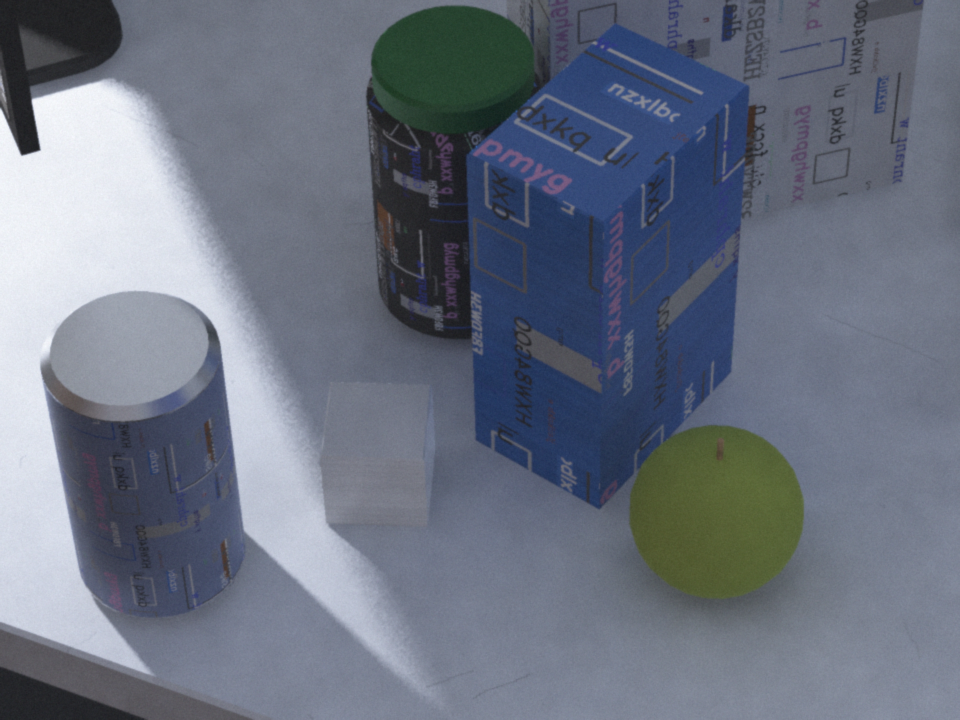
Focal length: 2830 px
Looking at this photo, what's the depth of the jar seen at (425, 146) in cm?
111.7
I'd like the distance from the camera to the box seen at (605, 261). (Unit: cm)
103.4
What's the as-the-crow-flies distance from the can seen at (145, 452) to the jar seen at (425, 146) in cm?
17.9
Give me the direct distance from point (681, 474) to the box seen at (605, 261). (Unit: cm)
9.1
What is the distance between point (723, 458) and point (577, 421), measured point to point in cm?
6.6
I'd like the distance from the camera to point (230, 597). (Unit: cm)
110.8
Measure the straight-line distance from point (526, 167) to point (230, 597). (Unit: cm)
21.1
